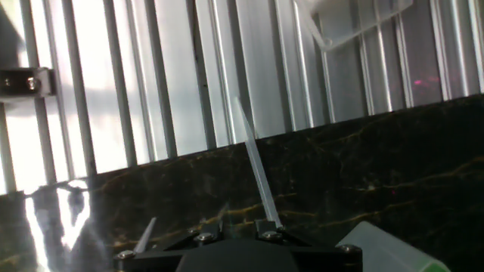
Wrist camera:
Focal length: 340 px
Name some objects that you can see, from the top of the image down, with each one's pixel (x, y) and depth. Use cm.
1. metal bracket: [19, 83]; 31.4 cm
2. translucent plastic container: [383, 251]; 27.3 cm

